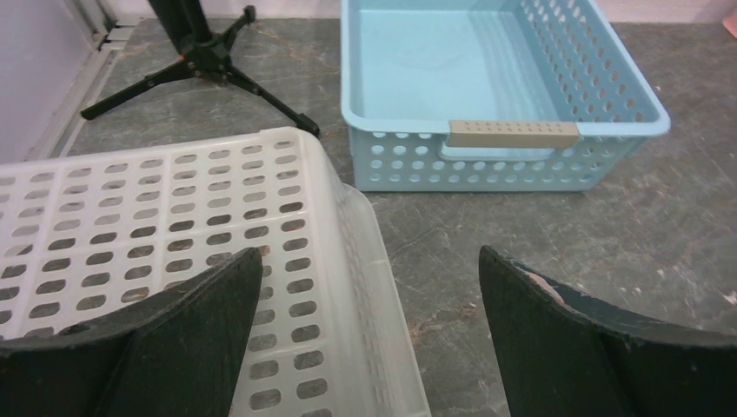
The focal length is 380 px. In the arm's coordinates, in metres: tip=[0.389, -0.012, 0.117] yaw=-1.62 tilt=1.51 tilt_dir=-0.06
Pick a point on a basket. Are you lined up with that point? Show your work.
Basket: at (500, 100)
Where the gripper would land, going straight down: (368, 338)
Offset right in the image ≈ 0.127 m
Offset up in the image ≈ 0.223 m
Image right, in the arm's axes = (cos(yaw), sin(yaw)) = (cos(-1.62), sin(-1.62)) = (-0.049, -0.999)
Image up, in the arm's axes = (-sin(yaw), cos(yaw)) = (0.999, -0.049)
Move = offset right × image right + offset up × image up = 0.127 × (-0.049, -0.999) + 0.223 × (0.999, -0.049) = (0.217, -0.138) m
Target = tip + move = (0.389, -0.012) + (0.217, -0.138) = (0.606, -0.150) m
Distance to move = √(0.217² + (-0.138)²) = 0.257 m
Lined up (within 0.02 m)? 0.257 ≥ 0.02, so no
